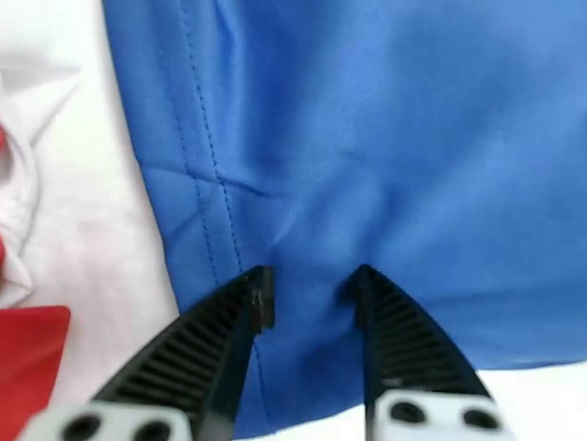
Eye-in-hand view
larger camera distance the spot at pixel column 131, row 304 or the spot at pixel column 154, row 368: The spot at pixel column 131, row 304
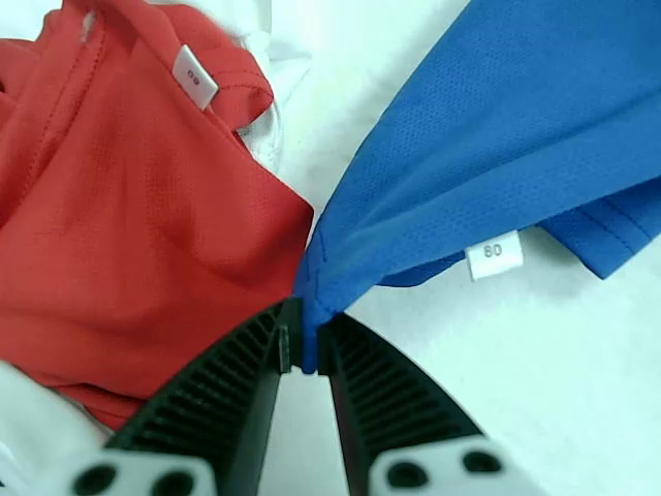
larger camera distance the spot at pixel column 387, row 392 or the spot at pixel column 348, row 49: The spot at pixel column 348, row 49
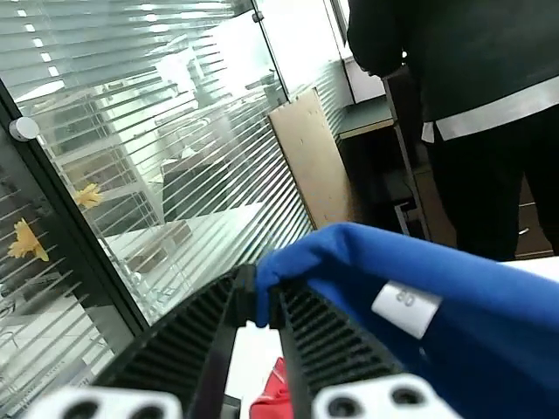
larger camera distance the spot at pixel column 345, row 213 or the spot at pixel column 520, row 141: The spot at pixel column 345, row 213
